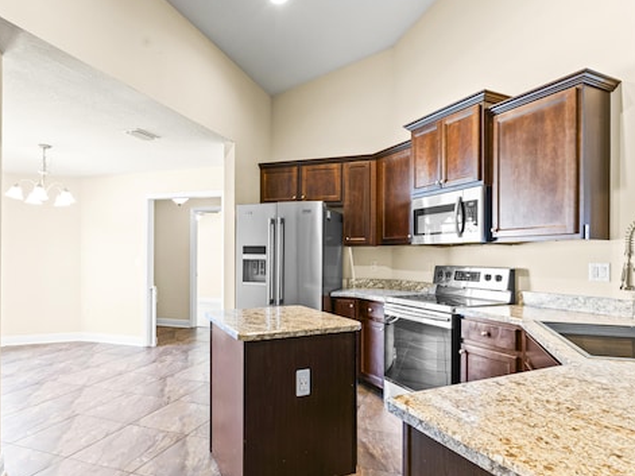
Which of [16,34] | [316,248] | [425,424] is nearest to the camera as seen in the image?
[425,424]

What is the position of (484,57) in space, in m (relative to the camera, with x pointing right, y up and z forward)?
(1.39, 1.51, 3.42)

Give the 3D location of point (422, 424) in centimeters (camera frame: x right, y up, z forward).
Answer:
(23, -40, 85)

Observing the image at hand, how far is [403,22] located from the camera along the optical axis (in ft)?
13.4

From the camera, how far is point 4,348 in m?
5.13

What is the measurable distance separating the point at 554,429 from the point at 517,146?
89.8 inches

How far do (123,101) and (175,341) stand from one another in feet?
12.5

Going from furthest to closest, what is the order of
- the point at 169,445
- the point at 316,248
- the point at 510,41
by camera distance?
the point at 316,248
the point at 510,41
the point at 169,445

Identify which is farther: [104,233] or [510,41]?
[104,233]

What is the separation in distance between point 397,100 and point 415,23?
2.44 feet

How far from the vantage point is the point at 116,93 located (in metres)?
2.88

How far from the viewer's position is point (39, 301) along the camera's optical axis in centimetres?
556

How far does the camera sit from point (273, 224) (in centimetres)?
398

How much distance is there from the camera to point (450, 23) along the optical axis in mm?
3761

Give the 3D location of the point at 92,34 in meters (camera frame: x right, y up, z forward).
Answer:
(-1.39, 1.25, 2.46)

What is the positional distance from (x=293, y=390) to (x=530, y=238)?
1.77 m

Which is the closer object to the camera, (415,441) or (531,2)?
(415,441)

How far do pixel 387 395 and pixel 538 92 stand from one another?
8.17ft

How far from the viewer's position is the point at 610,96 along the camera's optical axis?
2511 mm

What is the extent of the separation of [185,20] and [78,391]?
11.4 feet

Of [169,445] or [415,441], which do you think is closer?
[415,441]

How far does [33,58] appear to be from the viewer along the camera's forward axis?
2345 mm

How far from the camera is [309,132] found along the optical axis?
16.0 feet
